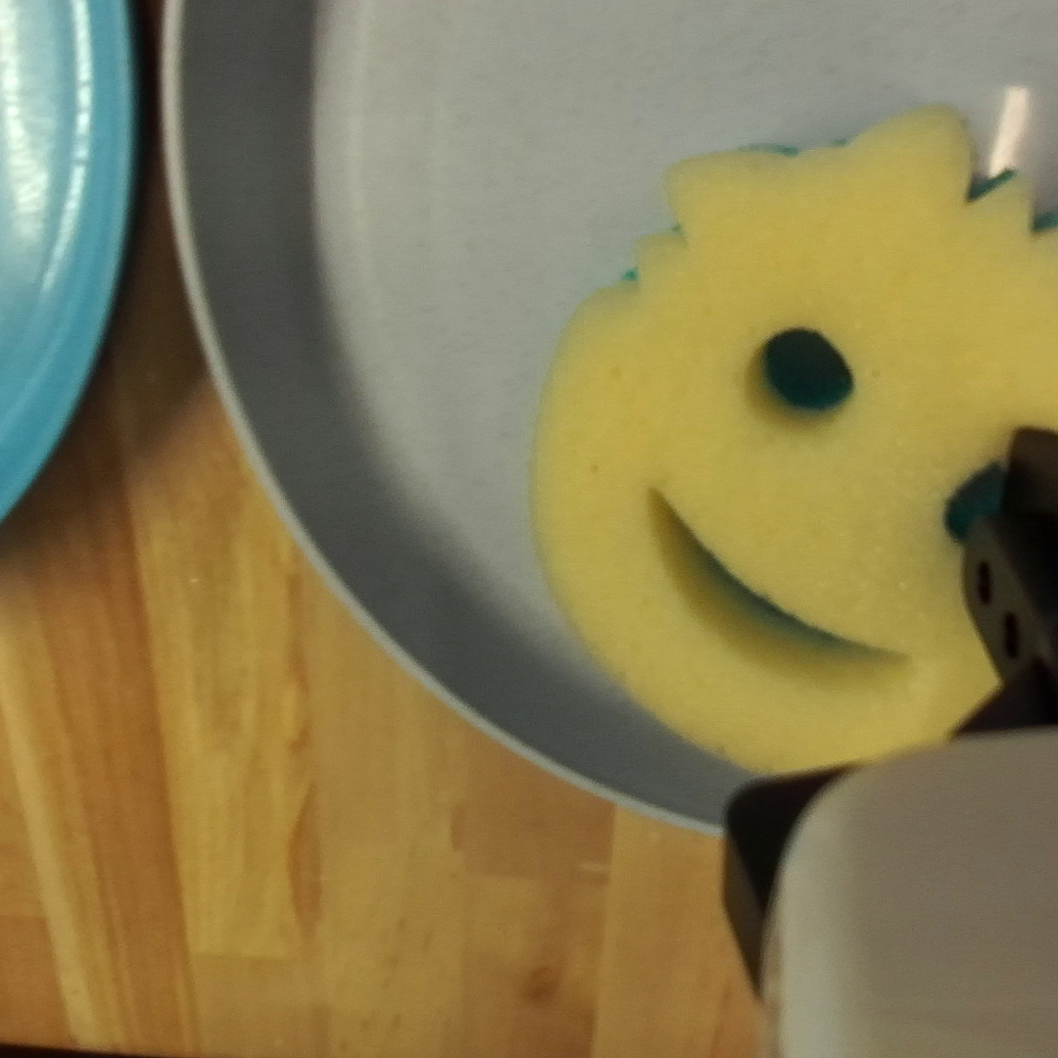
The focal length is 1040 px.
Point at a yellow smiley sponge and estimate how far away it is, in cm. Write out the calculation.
Location: (799, 380)
Edge pixels: (647, 708), (997, 178)
Size in the image = √((997 − 647)² + (708 − 178)²) = 635 px
Actual size ≈ 9.7 cm
Depth = focal length × actual size / size in the image = 1040 × 9.7 / 635 = 15.9 cm
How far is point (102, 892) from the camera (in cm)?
25.8
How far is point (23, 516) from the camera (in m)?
0.214
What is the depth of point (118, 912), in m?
0.260
